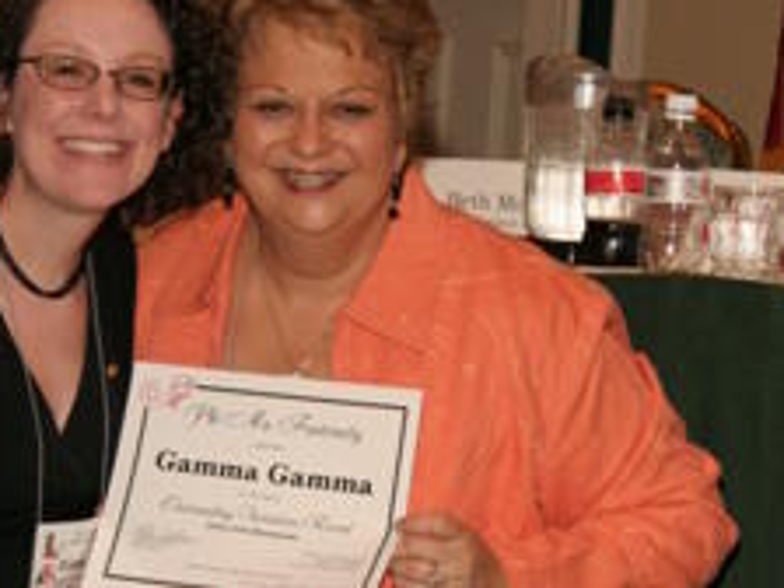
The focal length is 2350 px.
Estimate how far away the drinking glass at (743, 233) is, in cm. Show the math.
Edges: (744, 184), (744, 280)
Physical span: about 10.8 cm
Span in the image = 280 - 184 = 96 px
Depth = focal length * physical span / span in the image = 2350 * 10.8 / 96 = 264.4 cm
